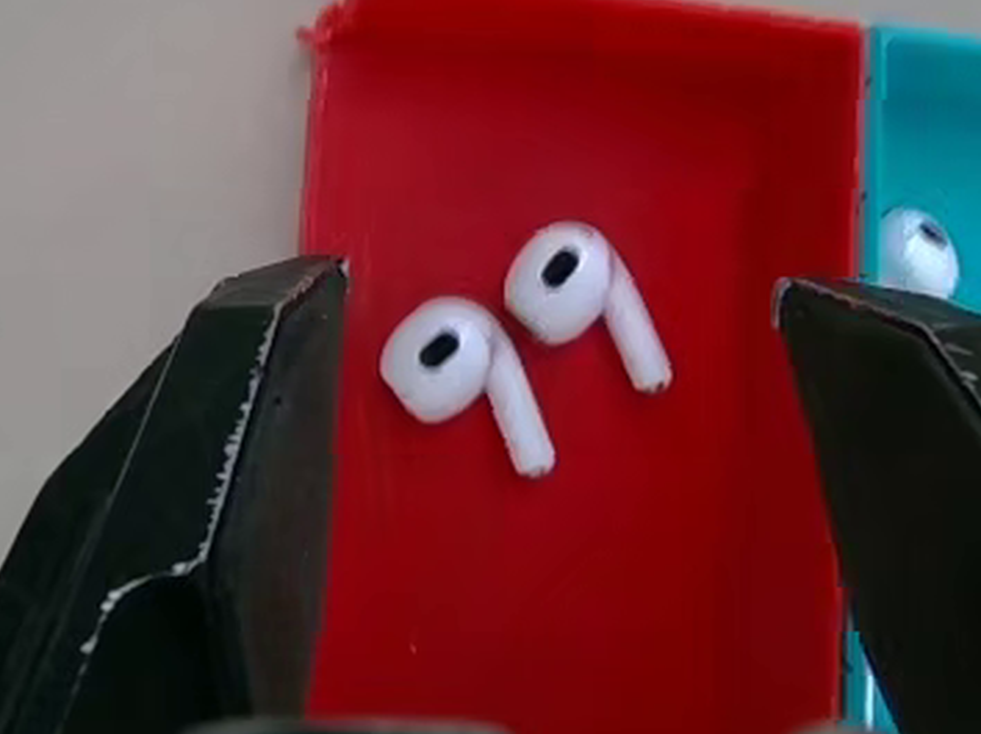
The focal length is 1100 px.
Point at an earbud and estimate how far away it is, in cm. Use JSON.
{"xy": [569, 281], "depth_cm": 16.3}
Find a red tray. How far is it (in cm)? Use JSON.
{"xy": [458, 156], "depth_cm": 16.8}
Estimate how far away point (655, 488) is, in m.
0.174
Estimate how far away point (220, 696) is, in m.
0.062
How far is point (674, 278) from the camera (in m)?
0.176
